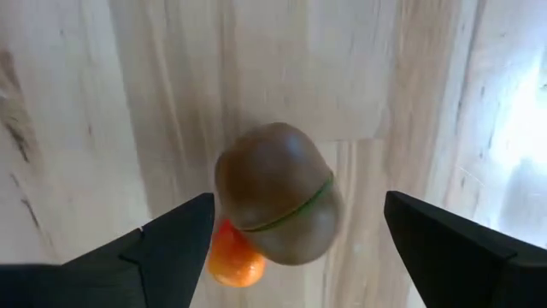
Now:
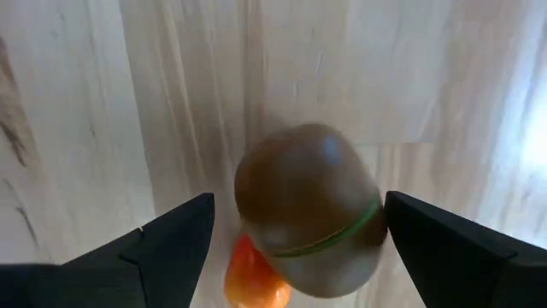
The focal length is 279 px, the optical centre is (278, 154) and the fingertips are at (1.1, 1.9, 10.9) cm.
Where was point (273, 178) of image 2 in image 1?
[246, 170]
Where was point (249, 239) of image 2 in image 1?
[229, 220]
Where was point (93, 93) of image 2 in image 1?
[89, 96]
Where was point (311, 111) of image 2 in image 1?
[279, 112]
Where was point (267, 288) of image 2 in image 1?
[244, 262]
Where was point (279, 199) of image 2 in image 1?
[251, 188]
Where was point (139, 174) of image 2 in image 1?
[131, 167]
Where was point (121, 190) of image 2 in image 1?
[115, 181]
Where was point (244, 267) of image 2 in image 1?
[225, 245]
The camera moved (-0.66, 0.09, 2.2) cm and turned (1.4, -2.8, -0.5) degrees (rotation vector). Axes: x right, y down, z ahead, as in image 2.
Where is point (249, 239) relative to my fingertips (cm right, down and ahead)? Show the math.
In image 1: (229, 220)
Lens distortion: small, but there's too little parallax to triangulate reliably
Estimated depth ≈ 12.3 cm
Right of the camera = (x − centre x) × depth ÷ focal length = (249 − 278) × 12.3 ÷ 279 = -1.3 cm
Down from the camera = (y − centre y) × depth ÷ focal length = (239 − 154) × 12.3 ÷ 279 = 3.7 cm
Offset = (right, down, depth) − fingertips = (-1.3, 3.7, 12.3) − (1.1, 1.9, 10.9) = (-2.4, 1.8, 1.4) cm
Between the fingers? no
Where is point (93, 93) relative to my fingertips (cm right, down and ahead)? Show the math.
In image 1: (89, 96)
Lens distortion: small
Corrected for the turn = (89, 96) rotated by (-1.4, 2.8, 0.5) degrees = (110, 103)
Parallax in x = 110 − 93 = 17 px
Pixels from centre = 110 − 278 = -168 px
Depth = (focal length × move right − pixels from centre × move ahead) ÷ parallax = (279 × (-0.66) − (-168) × 2.2) ÷ 17 = (-184.14 − (-369.6)) ÷ 17 = 185.46 ÷ 17 = 10.9 cm
Right of the camera = (x − centre x) × depth ÷ focal length = (93 − 278) × 10.9 ÷ 279 = -7.2 cm
Down from the camera = (y − centre y) × depth ÷ focal length = (93 − 154) × 10.9 ÷ 279 = -2.4 cm
Offset = (right, down, depth) − fingertips = (-7.2, -2.4, 10.9) − (1.1, 1.9, 10.9) = (-8.3, -4.3, 0.0) cm
Between the fingers? no
